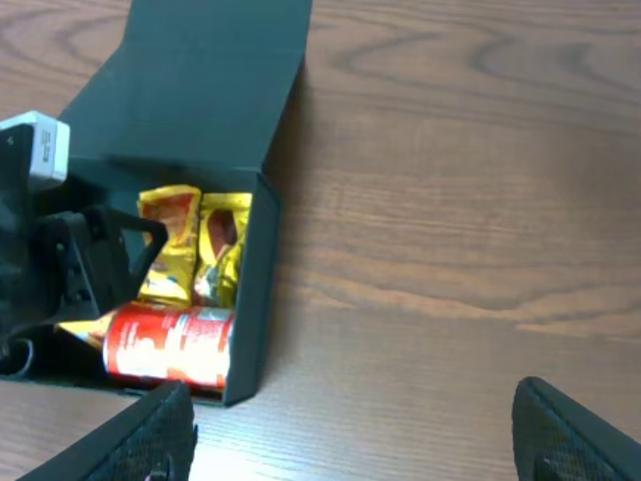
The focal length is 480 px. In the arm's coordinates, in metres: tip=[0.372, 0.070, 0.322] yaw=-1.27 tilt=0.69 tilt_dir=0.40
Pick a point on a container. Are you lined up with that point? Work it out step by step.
Container: at (265, 275)
Going straight down, the gripper lands at: (377, 379)
Gap right in the image ~ -0.098 m
Gap up in the image ~ 0.090 m
Image right, in the arm's axes = (cos(yaw), sin(yaw)) = (cos(-1.27), sin(-1.27)) = (0.296, -0.955)
Image up, in the arm's axes = (-sin(yaw), cos(yaw)) = (0.955, 0.296)
Move = gap right * image right + gap up * image up = -0.098 * (0.296, -0.955) + 0.090 * (0.955, 0.296) = (0.057, 0.120) m
Goal = tip + move = (0.372, 0.070) + (0.057, 0.120) = (0.429, 0.190) m
Length of the move = sqrt(0.057**2 + 0.120**2) = 0.133 m
Lined up (within 0.02 m)? 0.133 >= 0.02, so no
